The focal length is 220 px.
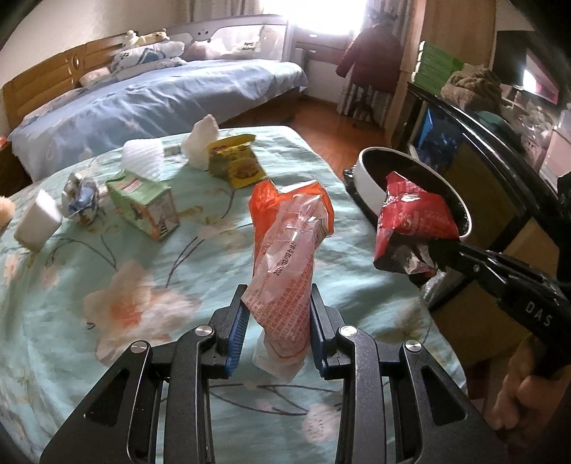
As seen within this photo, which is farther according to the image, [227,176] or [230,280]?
[227,176]

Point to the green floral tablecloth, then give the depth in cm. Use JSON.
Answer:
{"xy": [107, 279], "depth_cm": 16.1}

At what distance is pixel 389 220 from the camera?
0.127 m

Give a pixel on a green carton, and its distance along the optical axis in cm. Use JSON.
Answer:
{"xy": [142, 203], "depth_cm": 16.4}

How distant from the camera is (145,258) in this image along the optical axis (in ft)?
0.600

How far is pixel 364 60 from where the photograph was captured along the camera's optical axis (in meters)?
1.375

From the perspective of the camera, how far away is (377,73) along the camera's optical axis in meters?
1.435

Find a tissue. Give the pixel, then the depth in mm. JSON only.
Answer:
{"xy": [201, 137], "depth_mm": 254}

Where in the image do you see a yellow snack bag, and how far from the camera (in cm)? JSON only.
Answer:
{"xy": [235, 165], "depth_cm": 24.6}

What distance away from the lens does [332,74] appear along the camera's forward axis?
6.430 ft

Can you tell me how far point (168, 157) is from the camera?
0.301 metres

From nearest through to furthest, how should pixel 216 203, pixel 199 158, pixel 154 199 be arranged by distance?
pixel 154 199 < pixel 216 203 < pixel 199 158

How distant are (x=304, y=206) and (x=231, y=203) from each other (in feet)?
0.445

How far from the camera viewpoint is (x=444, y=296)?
1.203ft

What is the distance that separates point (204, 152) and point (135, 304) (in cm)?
19.7

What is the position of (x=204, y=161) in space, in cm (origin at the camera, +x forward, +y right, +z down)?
(26.6, -9.2, -9.6)

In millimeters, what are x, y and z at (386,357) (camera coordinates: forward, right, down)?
(65, 42, 46)

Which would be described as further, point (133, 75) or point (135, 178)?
point (133, 75)

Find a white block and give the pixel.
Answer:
(38, 218)

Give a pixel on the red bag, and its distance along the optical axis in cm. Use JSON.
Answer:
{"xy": [416, 221], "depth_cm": 11.8}

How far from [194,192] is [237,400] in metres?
0.221

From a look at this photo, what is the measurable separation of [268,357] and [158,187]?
0.168 meters

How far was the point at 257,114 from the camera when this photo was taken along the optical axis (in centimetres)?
107.3
